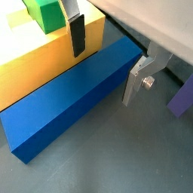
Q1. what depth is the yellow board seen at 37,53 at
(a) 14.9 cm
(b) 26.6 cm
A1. (a)

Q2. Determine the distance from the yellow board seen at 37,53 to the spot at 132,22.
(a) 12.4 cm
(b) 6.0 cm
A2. (a)

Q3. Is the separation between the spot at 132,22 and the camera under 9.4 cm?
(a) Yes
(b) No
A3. (a)

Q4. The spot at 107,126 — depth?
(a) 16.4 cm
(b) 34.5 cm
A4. (a)

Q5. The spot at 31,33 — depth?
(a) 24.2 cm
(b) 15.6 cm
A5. (b)

